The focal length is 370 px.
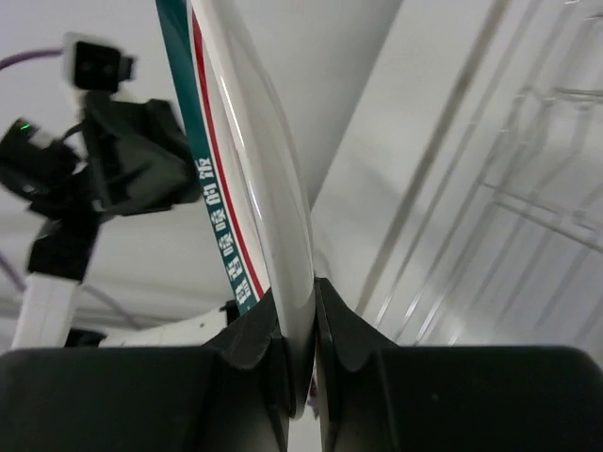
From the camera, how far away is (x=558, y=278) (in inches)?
12.20

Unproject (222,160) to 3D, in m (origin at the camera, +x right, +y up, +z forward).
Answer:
(-0.041, 0.034, 0.179)

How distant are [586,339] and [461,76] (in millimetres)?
233

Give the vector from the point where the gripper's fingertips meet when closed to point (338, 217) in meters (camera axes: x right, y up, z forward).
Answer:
(0.058, 0.044, 0.525)

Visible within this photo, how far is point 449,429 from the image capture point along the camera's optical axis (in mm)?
29

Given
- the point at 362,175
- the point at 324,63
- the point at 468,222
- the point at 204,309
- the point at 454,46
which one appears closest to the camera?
the point at 468,222

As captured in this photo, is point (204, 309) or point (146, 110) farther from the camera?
point (204, 309)

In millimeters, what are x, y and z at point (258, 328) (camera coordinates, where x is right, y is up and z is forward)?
(-12, -24, 90)

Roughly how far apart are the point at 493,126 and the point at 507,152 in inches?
1.57

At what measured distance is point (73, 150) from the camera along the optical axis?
36.1 cm

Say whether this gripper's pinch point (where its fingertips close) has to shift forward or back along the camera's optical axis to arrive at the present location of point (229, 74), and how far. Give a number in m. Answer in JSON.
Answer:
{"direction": "back", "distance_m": 0.061}

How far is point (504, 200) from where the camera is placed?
1.222 ft

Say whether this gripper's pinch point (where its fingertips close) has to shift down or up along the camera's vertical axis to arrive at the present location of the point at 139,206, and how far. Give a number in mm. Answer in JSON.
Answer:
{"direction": "up", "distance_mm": 41}

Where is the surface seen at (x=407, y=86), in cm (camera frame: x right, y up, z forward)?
(15.2, 22.1, 56.6)

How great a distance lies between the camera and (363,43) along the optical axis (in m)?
0.76

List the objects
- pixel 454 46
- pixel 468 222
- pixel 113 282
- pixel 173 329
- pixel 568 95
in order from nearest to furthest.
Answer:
pixel 568 95 < pixel 468 222 < pixel 454 46 < pixel 173 329 < pixel 113 282

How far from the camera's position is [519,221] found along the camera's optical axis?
0.35 metres

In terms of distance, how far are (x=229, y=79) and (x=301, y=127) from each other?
0.75 m

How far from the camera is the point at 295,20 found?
70.4 cm

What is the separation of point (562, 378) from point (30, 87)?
83.9 centimetres

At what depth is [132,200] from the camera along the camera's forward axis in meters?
0.29

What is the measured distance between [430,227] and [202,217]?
1.816 ft

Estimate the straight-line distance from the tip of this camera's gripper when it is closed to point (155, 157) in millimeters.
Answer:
189

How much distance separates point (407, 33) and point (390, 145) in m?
0.19

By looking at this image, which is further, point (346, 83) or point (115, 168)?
point (346, 83)

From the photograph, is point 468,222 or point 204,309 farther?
point 204,309

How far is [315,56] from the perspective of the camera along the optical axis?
74.7cm
